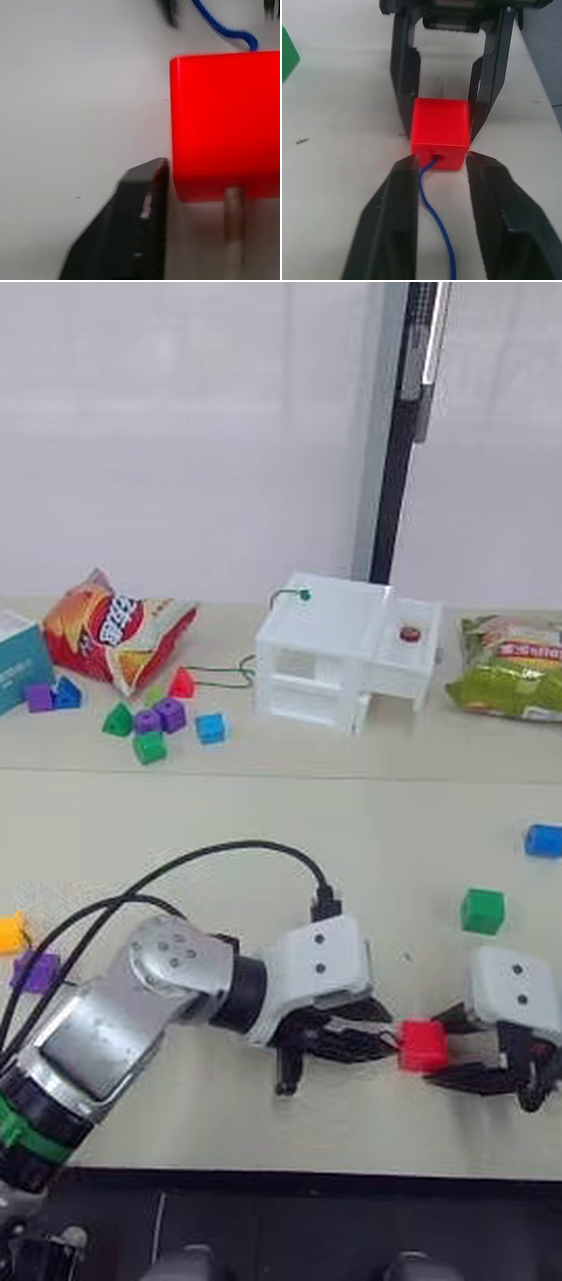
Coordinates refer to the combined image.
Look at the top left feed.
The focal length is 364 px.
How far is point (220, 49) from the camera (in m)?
0.11
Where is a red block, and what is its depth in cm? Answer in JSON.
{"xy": [235, 120], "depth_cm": 8.1}
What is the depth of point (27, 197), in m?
0.10
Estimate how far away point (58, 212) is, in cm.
9.7
